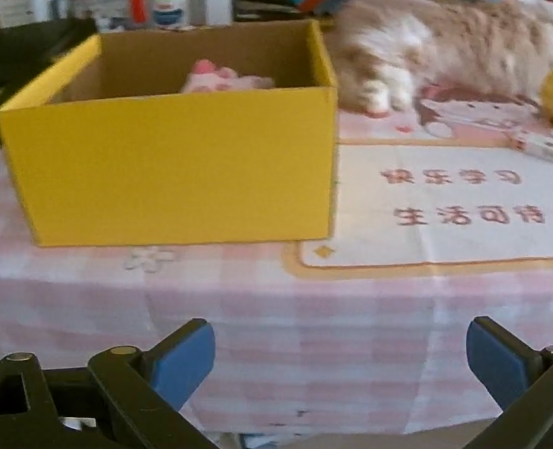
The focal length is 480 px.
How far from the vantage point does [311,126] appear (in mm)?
291

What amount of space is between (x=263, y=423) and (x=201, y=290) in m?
0.162

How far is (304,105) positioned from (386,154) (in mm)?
190

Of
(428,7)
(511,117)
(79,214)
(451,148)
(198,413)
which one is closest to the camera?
(79,214)

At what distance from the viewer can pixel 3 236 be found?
0.362 m

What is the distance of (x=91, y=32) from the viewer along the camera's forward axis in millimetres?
784

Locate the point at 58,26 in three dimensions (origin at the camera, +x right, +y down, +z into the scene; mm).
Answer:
(-426, -365, 780)

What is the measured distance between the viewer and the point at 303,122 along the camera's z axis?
0.949 feet

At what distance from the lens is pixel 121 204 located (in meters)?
0.324

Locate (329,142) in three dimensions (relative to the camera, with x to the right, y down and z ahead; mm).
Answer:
(33, -52, 299)

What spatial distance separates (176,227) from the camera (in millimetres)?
336

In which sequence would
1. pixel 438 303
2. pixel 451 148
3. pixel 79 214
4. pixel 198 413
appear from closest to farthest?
pixel 438 303 → pixel 79 214 → pixel 198 413 → pixel 451 148

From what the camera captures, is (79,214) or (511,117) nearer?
(79,214)

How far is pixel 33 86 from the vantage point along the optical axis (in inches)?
12.75

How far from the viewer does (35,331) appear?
1.171ft

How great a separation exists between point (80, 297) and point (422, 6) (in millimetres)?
571

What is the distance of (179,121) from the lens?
28.7cm

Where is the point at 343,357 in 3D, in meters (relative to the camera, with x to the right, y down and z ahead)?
(0.047, 0.097, 0.333)

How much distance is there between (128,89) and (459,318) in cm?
39.6

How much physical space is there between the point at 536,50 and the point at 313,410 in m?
0.556

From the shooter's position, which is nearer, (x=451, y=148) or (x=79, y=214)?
(x=79, y=214)

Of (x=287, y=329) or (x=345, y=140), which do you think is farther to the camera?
(x=345, y=140)

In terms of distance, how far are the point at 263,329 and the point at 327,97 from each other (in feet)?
0.525
